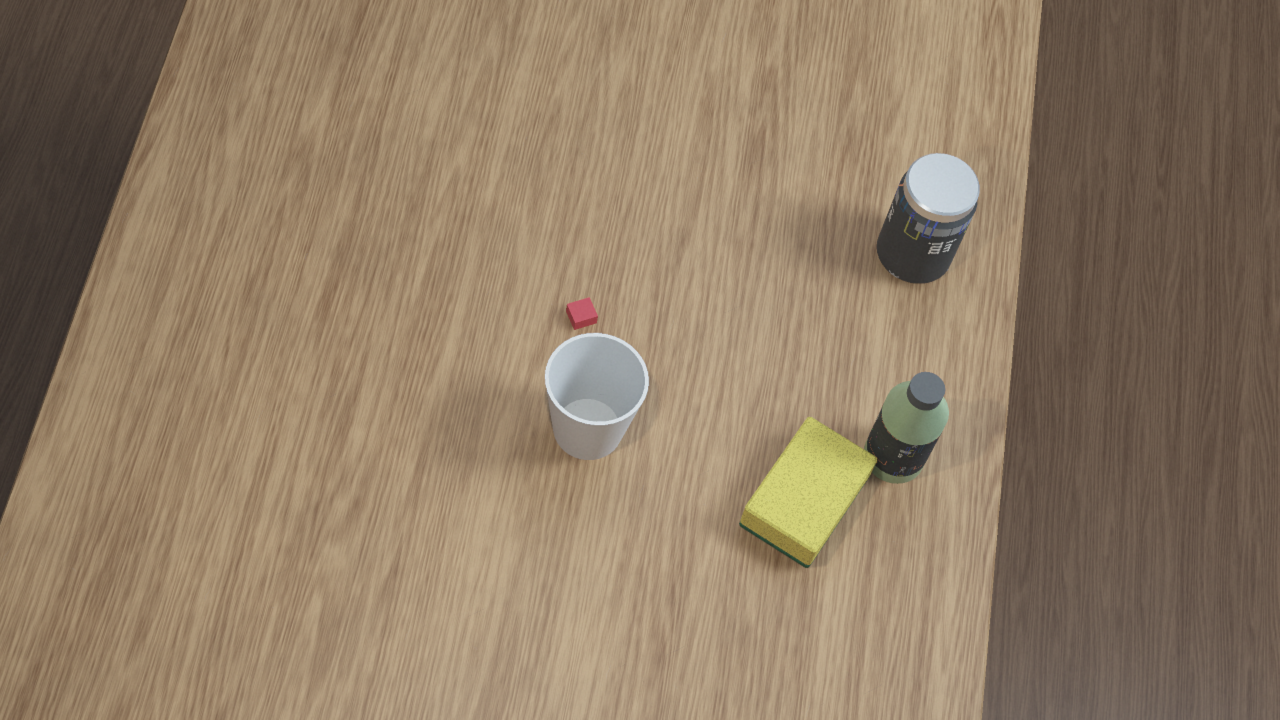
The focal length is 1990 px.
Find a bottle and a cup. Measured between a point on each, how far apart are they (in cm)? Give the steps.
Bottle: pixel (908, 428), depth ≈ 168.1 cm
Cup: pixel (594, 393), depth ≈ 176.0 cm
Difference in the image plane ≈ 26.8 cm
Depth difference = 176.0 - 168.1 = 7.9 cm
Straight-line distance = sqrt(difference in the image plane^2 + depth difference^2) = sqrt(26.8^2 + 7.9^2) = 27.9 cm
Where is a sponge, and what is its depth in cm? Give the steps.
Location: (807, 492)
Opposite edges: (771, 546), (843, 437)
Apparent size = sqrt((843 - 771)^2 + (546 - 437)^2) = 131 px
Real size ≈ 11.6 cm
Depth = focal length * real size / apparent size = 1990 * 11.6 / 131 = 176.2 cm
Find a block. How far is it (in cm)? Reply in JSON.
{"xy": [581, 313], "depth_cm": 179.7}
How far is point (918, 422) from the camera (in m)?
1.676
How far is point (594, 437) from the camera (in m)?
1.685
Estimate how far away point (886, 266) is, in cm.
185.9
